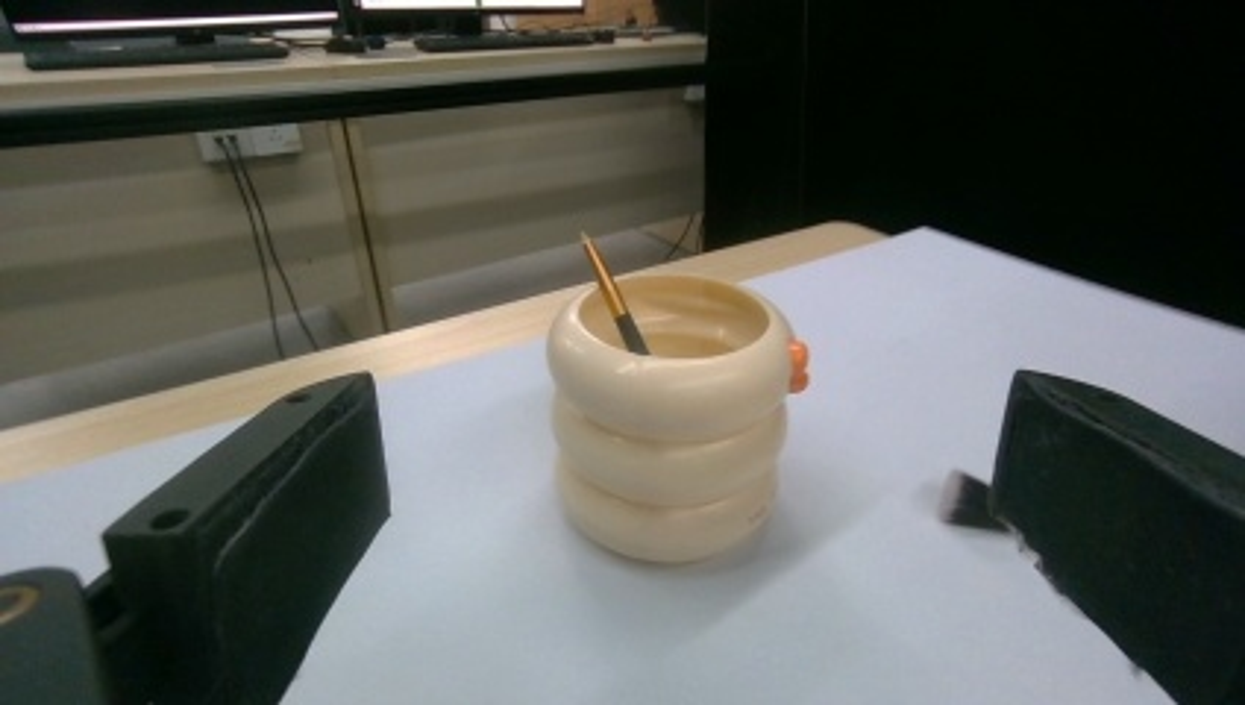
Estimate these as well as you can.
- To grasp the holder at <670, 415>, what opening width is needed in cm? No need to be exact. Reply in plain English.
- About 9 cm across.
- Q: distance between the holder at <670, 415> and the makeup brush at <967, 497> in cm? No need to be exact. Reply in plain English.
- Somewhere around 16 cm.
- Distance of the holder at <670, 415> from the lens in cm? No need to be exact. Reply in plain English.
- Looks like 23 cm.
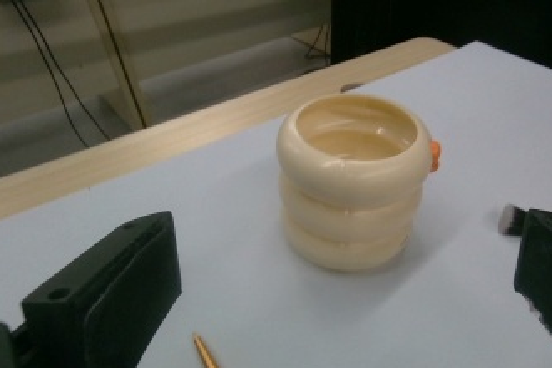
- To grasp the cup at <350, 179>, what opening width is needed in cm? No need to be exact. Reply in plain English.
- About 10 cm across.
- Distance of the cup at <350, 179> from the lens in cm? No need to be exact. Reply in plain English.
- Looks like 21 cm.
